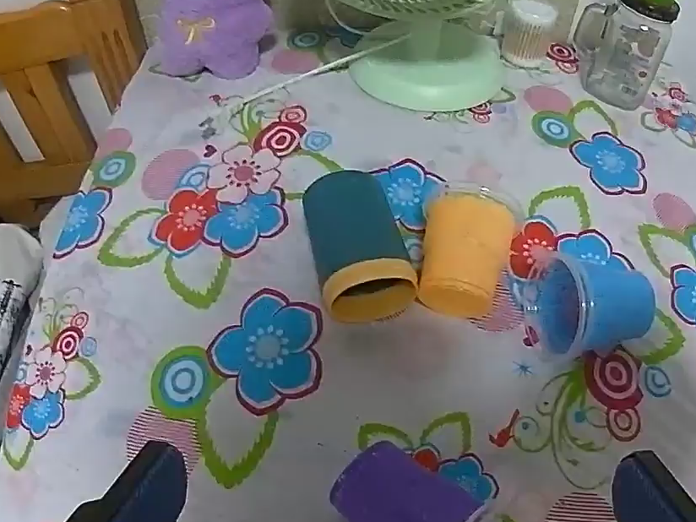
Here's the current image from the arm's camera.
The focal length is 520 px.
Q1. The small white container at (529,19) remains still. In the picture, must the blue cup at (581,305) travel down or up to get to it?
(1) down (2) up
A1. 2

Q2. What horizontal direction, left or right, takes the purple cup at (407,514) to the blue cup at (581,305) in this picture?
(1) right (2) left
A2. 1

Q3. I need the orange cup at (473,221) at the blue cup at (581,305). Do I move it left or right in the picture?
(1) right (2) left
A3. 1

